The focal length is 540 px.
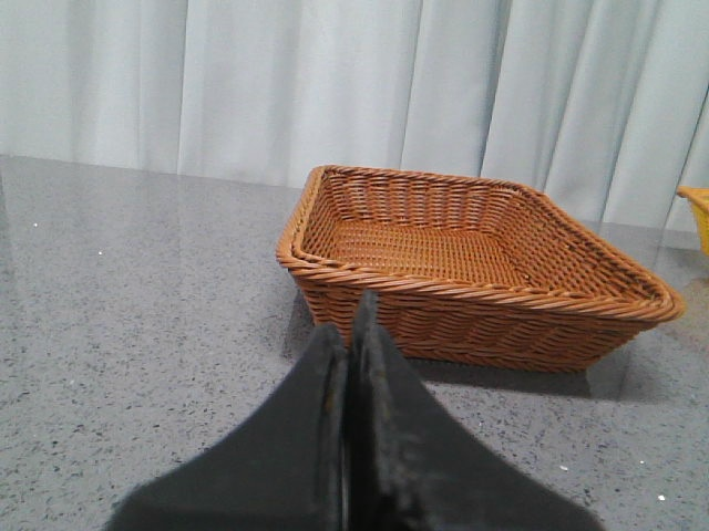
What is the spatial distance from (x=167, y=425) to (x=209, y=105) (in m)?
0.575

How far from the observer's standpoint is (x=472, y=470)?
0.063 m

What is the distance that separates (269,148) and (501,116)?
1.072 feet

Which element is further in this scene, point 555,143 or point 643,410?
point 555,143

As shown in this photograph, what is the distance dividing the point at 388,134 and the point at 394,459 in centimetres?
72.3

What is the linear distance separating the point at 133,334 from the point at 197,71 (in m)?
0.496

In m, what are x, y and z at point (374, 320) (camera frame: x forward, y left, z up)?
(0.111, -0.004, -0.016)

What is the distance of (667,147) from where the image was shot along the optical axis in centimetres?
76.9

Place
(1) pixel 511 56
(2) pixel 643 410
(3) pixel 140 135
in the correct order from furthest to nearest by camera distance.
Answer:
(3) pixel 140 135, (1) pixel 511 56, (2) pixel 643 410

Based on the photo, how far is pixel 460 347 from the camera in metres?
0.334

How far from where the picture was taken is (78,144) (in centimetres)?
77.8

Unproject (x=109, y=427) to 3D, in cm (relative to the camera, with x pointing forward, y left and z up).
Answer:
(25.8, 11.6, -8.8)

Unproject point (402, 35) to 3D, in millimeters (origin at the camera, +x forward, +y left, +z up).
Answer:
(721, -62, 271)

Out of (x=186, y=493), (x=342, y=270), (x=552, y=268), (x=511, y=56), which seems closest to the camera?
(x=186, y=493)

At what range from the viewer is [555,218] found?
0.494m

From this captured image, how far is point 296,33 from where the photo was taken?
2.386 ft

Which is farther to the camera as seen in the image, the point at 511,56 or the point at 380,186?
the point at 511,56

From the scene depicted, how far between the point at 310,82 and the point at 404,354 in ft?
1.653

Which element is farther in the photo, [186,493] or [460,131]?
[460,131]

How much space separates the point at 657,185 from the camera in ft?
2.588

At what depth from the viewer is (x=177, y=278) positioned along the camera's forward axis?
0.435 m

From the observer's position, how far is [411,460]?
6.3cm
